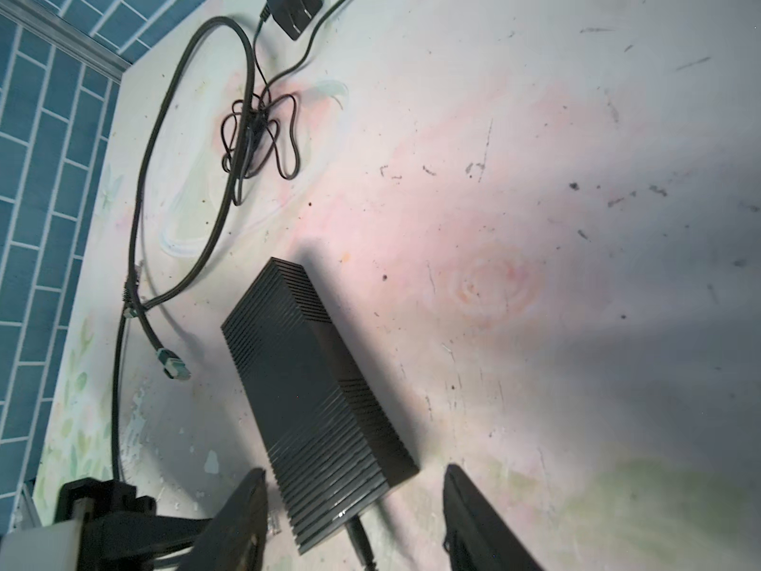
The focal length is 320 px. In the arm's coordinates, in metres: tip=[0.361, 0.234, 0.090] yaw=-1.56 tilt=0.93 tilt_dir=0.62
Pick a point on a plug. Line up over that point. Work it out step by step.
Plug: at (175, 367)
Going straight down, the gripper lands at: (442, 445)
Error right in the image ~ -0.217 m
Error up in the image ~ 0.040 m
Image right, in the arm's axes = (cos(yaw), sin(yaw)) = (cos(-1.56), sin(-1.56)) = (0.011, -1.000)
Image up, in the arm's axes = (-sin(yaw), cos(yaw)) = (1.000, 0.011)
Move = error right * image right + error up * image up = -0.217 * (0.011, -1.000) + 0.040 * (1.000, 0.011) = (0.038, 0.217) m
Target = tip + move = (0.361, 0.234) + (0.038, 0.217) = (0.399, 0.451) m
Distance to move = sqrt(0.038**2 + 0.217**2) = 0.220 m
Lined up before moving (within 0.02 m)? 0.220 >= 0.02, so no
